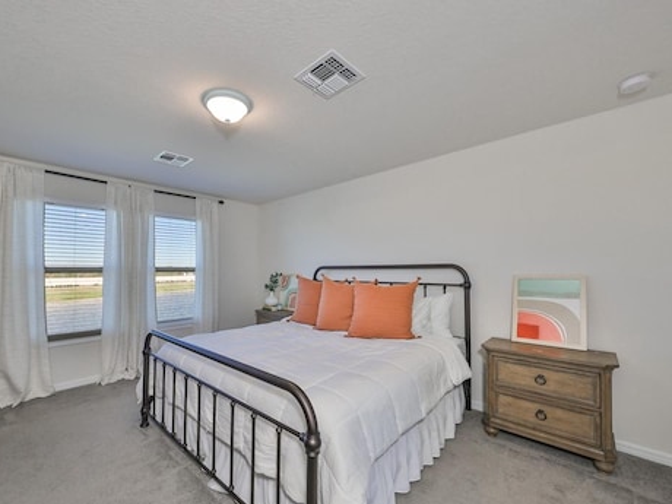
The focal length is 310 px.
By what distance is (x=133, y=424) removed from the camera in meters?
2.34

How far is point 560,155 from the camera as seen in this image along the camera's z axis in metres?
2.51

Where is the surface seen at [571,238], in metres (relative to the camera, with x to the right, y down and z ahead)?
(1.72, -0.09, 2.45)

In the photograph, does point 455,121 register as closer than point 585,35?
No

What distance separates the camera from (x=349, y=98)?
2030mm

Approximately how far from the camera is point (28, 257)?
279cm

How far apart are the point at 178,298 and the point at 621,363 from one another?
4.45 meters

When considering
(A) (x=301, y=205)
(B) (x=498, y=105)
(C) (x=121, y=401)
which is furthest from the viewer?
(A) (x=301, y=205)

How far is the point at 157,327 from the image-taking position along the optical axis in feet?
12.1

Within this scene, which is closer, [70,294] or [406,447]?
[406,447]

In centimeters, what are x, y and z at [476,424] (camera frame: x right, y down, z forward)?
(112, 140, 254)

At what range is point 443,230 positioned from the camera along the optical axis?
306 centimetres

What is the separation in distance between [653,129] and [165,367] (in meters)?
3.70

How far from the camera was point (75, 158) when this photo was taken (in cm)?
284

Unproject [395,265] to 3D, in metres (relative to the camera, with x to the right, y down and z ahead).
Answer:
(0.60, 0.15, 3.35)

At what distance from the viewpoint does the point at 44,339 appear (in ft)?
9.34

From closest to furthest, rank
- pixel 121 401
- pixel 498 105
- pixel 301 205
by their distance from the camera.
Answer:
pixel 498 105 < pixel 121 401 < pixel 301 205

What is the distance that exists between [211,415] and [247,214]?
359 centimetres

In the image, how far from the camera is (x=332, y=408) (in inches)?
53.2

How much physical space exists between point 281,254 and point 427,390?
3151 mm

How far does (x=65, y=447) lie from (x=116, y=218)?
234cm

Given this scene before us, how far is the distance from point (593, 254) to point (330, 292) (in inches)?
80.1

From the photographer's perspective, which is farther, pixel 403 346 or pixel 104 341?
pixel 104 341
